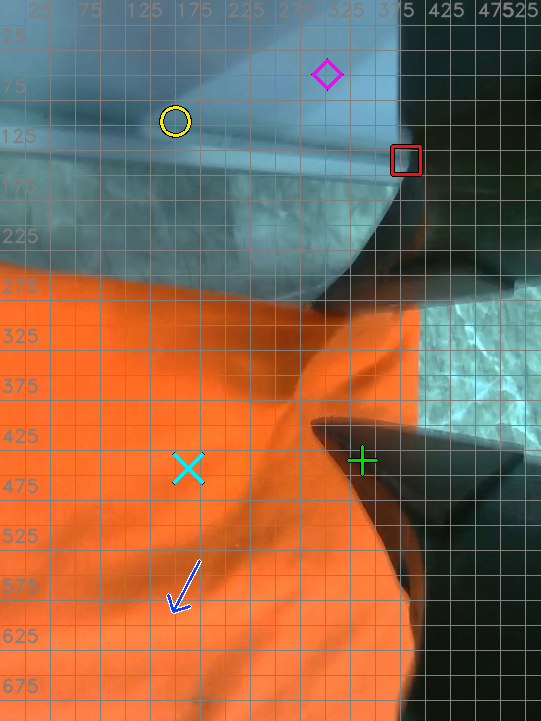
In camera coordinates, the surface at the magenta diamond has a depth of 165 millimeters.
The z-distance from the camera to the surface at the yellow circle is 166 millimeters.
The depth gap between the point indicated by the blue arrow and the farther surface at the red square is 96 millimeters.
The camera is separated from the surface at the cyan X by 140 millimeters.
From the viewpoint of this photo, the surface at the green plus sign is 101 millimeters away.
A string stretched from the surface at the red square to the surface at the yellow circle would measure 125 millimeters.
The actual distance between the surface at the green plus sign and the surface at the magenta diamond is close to 144 millimeters.
